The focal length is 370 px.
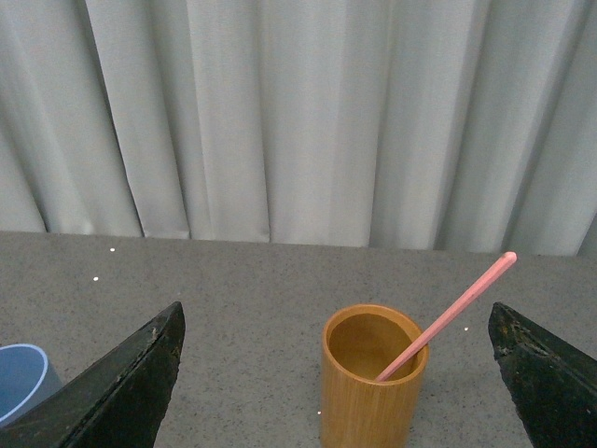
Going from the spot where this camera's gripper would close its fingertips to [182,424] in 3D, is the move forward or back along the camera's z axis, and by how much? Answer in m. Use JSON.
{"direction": "forward", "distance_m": 0.260}

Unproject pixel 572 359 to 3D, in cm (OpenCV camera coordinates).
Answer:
(5.6, 2.7, 7.5)

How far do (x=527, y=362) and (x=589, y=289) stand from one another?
1.910 ft

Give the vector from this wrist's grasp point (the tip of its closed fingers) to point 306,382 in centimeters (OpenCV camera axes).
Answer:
(0.1, 14.4, 30.1)

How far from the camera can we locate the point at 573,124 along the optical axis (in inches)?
21.17

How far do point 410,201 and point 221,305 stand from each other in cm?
33.9

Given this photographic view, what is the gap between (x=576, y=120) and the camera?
20.92 inches

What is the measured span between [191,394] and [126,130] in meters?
0.373

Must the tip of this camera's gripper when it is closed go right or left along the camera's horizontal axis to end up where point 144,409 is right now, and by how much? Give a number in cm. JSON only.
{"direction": "left", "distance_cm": 4.1}

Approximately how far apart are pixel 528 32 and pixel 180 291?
0.584 m

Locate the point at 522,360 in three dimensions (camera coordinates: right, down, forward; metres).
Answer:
(0.052, 0.031, 0.086)

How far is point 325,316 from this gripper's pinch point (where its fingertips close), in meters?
0.396

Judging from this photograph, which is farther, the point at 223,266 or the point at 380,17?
the point at 223,266

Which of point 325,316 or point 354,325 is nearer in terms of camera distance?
point 354,325

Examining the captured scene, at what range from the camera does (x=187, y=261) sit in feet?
1.931

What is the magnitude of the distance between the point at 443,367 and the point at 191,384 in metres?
0.280

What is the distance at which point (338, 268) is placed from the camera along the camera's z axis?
575 millimetres

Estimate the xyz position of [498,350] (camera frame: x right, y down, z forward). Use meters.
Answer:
(0.052, 0.032, 0.096)

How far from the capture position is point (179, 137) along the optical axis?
22.65 inches

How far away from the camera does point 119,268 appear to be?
0.573m

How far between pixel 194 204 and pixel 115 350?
22.45 inches

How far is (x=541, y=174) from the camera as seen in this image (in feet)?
1.969

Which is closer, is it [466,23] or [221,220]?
[466,23]

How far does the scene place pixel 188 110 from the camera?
54.9 centimetres

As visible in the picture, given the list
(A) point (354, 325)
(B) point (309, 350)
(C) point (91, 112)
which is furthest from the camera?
(C) point (91, 112)

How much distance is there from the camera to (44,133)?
57.6 cm

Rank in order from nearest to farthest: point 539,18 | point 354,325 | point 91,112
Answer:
point 354,325 → point 539,18 → point 91,112
